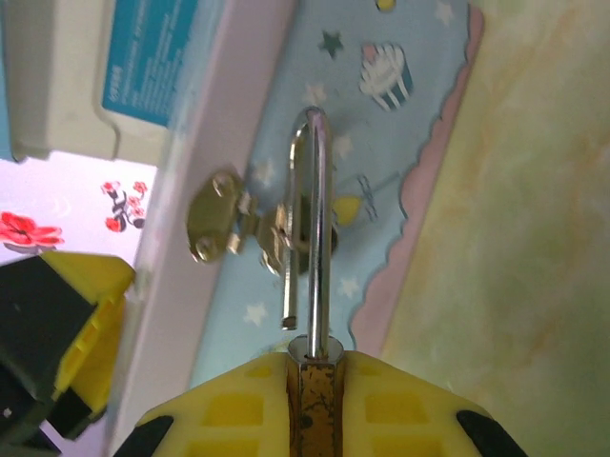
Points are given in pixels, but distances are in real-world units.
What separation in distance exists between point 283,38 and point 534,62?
65 mm

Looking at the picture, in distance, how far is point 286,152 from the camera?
10.3 centimetres

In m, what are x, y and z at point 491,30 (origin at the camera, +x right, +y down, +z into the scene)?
(0.055, -0.059, 0.110)

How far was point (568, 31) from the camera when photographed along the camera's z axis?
8.8 cm

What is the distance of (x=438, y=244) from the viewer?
0.110 metres

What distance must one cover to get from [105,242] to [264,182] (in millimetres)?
641

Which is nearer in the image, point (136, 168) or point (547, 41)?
point (547, 41)

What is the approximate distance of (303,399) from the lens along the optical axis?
0.077m

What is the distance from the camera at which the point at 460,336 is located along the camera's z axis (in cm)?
9.6

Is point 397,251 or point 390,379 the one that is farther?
point 397,251

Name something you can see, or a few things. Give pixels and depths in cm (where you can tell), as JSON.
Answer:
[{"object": "metal hasp", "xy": [221, 229]}, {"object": "pastel cartoon tin", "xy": [381, 143]}, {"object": "padlock", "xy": [319, 410], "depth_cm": 7.7}]

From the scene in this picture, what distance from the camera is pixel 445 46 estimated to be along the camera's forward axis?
0.112 m

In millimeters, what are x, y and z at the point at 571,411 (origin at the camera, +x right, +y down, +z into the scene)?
(51, 35, 70)

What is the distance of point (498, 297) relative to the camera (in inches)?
3.52

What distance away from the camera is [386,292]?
0.122 meters

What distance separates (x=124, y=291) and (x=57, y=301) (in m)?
0.028

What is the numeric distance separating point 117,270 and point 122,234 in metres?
0.522

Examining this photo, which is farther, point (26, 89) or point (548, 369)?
point (26, 89)
